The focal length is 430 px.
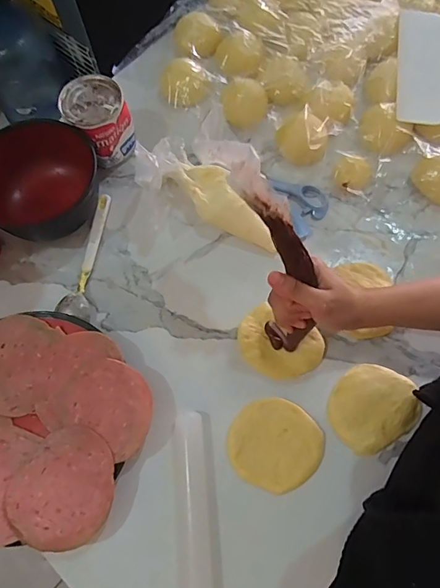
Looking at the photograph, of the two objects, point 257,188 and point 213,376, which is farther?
point 213,376

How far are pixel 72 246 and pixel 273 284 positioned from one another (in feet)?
0.886

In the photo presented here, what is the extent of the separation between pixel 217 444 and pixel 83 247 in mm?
274

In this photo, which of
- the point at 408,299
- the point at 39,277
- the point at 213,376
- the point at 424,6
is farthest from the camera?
the point at 424,6

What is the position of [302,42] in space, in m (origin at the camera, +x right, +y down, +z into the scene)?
(0.108, -0.329, 0.564)

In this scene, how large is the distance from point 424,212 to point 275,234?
26.5 cm

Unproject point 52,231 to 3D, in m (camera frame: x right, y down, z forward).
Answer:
(-0.199, -0.075, 0.512)

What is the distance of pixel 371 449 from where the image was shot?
1.396 feet

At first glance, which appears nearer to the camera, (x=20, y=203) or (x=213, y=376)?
(x=213, y=376)

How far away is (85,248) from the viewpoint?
517 millimetres

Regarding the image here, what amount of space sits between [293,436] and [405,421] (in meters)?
0.114

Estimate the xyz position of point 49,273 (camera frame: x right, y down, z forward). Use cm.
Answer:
(-20.3, -2.5, 51.0)

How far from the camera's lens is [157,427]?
0.444m

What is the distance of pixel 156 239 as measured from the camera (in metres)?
0.521

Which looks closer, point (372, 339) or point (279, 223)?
point (279, 223)

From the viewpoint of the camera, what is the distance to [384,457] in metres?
0.429

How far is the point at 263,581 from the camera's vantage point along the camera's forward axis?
394mm

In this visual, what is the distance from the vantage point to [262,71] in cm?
55.1

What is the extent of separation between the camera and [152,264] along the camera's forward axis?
51.2 cm

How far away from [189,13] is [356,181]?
1.119ft

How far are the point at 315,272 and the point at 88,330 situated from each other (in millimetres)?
241

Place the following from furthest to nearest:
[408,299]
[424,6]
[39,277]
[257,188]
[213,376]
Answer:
1. [424,6]
2. [39,277]
3. [213,376]
4. [408,299]
5. [257,188]

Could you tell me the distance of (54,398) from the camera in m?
0.452
